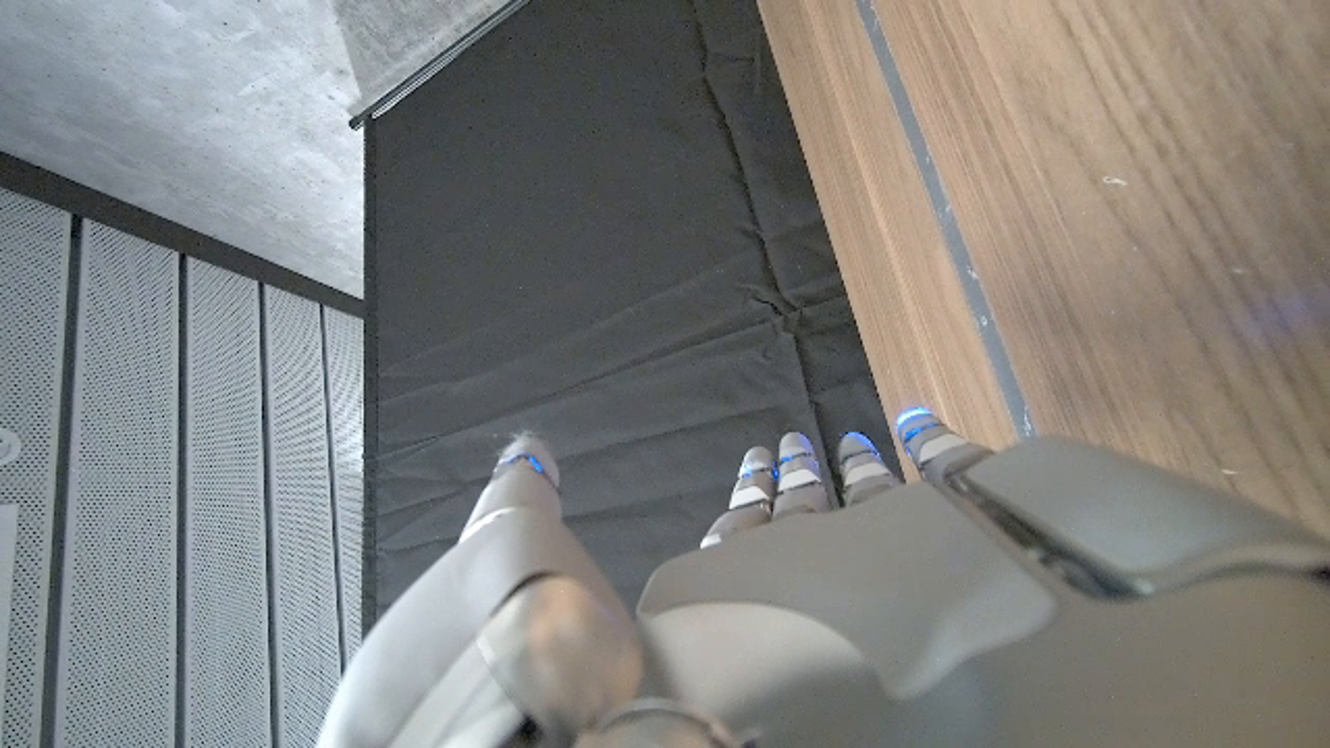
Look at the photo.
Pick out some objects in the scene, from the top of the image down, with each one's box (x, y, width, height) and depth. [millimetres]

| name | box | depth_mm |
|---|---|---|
| black fabric backdrop | [366, 0, 523, 611] | 753 |
| perforated metal panel | [183, 260, 87, 486] | 1151 |
| perforated metal panel | [264, 289, 77, 457] | 1315 |
| perforated metal panel | [324, 308, 40, 351] | 1666 |

